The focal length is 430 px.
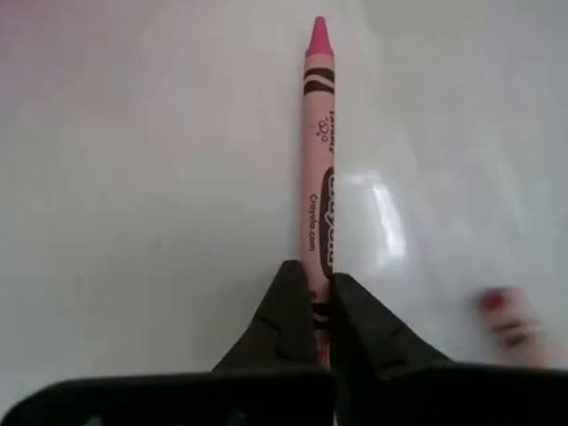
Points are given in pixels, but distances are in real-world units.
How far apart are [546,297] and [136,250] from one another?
0.426 feet

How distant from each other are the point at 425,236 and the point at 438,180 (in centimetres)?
1.9

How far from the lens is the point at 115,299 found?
122mm

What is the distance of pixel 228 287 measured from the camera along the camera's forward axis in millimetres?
125

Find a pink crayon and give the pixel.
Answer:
(317, 151)

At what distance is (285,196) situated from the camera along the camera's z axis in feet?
0.427

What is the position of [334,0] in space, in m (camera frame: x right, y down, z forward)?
(0.017, -0.070, 0.142)

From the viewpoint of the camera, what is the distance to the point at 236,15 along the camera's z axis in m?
0.140

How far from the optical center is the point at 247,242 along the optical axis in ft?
0.419

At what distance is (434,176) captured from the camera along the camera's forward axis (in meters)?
0.139

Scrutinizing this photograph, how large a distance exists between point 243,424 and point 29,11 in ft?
0.491

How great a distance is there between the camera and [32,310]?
4.72 inches

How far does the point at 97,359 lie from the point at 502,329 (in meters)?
0.121

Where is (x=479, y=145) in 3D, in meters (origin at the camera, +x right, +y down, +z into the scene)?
(0.064, -0.022, 0.142)

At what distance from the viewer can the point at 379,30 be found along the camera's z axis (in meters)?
0.143
